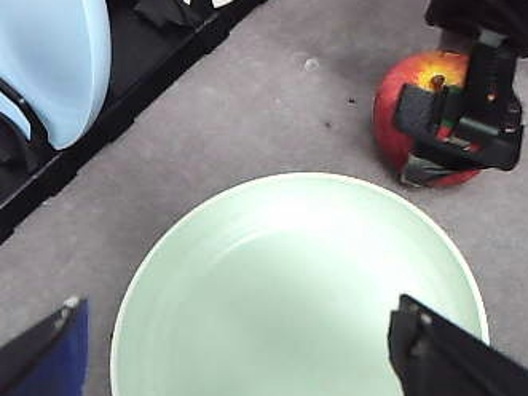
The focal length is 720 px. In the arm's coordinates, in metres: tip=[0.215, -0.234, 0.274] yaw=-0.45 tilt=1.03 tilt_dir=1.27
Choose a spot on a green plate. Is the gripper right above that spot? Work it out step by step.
Green plate: at (294, 356)
Where the gripper would land: below the image
Error right in the image ≈ -0.034 m
Error up in the image ≈ 0.103 m
Image right, in the arm's axes = (cos(yaw), sin(yaw)) = (cos(-0.45), sin(-0.45)) = (0.900, -0.435)
Image up, in the arm's axes = (-sin(yaw), cos(yaw)) = (0.435, 0.900)
Move = error right × image right + error up × image up = -0.034 × (0.900, -0.435) + 0.103 × (0.435, 0.900) = (0.014, 0.107) m
New position = tip + move = (0.215, -0.234) + (0.014, 0.107) = (0.229, -0.127) m
Length of the move = √(0.014² + 0.107²) = 0.108 m
Lined up (within 0.02 m)? 0.108 ≥ 0.02, so no
